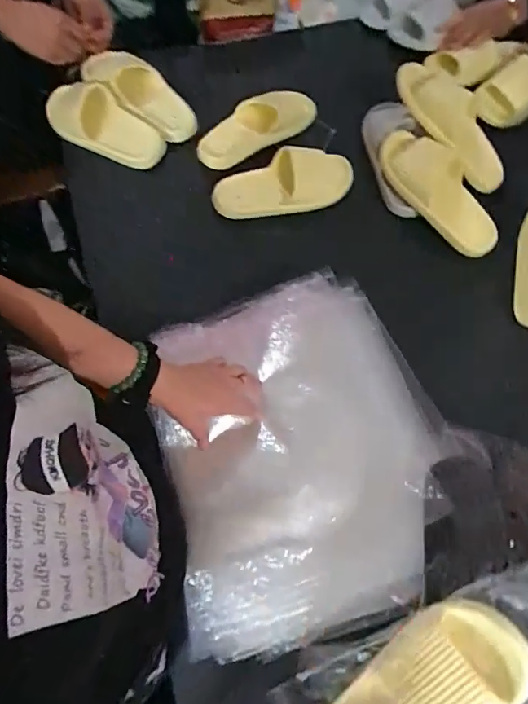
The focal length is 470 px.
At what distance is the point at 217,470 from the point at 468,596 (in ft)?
1.085

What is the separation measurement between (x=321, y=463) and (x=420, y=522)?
143 mm

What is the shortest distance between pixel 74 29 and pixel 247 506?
0.882 m

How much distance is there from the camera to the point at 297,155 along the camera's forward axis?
0.884 meters

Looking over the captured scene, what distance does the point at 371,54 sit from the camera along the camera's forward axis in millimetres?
927

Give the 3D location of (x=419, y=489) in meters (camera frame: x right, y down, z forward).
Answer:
(0.195, 0.172, 0.595)

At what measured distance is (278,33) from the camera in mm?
1095

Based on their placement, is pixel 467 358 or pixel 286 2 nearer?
pixel 467 358

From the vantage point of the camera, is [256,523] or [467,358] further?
[467,358]

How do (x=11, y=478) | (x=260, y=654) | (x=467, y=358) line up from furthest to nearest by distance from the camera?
(x=467, y=358)
(x=260, y=654)
(x=11, y=478)

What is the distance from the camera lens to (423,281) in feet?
2.701

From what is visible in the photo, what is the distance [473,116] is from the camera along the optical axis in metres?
0.910

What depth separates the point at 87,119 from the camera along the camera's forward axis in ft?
2.819

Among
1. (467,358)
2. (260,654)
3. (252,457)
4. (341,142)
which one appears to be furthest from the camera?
(341,142)

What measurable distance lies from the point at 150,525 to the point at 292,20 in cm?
110.9

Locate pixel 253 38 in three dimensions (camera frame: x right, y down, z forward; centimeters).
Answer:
(-2.3, -70.8, 107.3)

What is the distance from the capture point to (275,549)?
1.965 ft

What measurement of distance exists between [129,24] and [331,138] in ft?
2.451

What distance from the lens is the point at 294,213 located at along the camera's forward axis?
2.797 ft

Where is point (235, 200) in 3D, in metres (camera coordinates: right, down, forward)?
(-0.049, -0.263, 0.826)

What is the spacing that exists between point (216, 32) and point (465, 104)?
0.612 metres

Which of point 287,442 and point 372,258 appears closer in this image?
point 287,442

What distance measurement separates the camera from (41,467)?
276 millimetres
